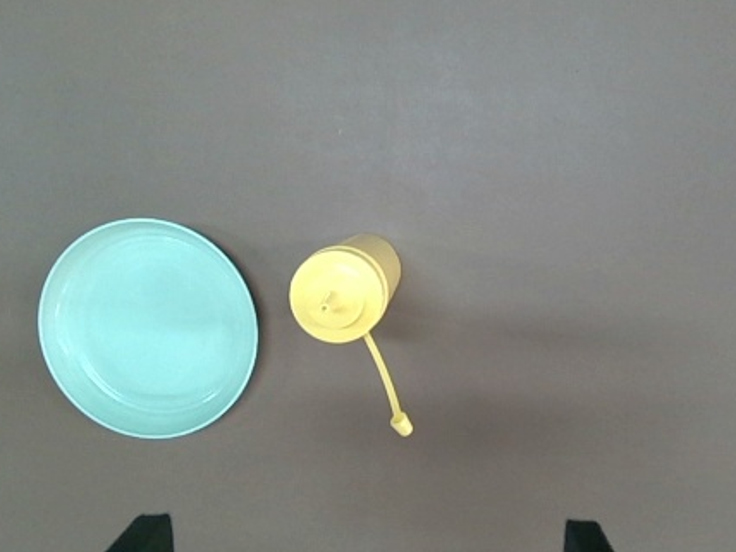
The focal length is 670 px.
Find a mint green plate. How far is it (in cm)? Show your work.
Location: (148, 317)
Edge pixels: (147, 219), (147, 437)
Size in the image = 437 − 219 = 218 px
Real size ≈ 19.6 cm
Depth = focal length × real size ÷ size in the image = 670 × 19.6 ÷ 218 = 60.2 cm
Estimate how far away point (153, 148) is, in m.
0.590
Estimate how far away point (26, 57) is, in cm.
58.5
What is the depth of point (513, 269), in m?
0.589
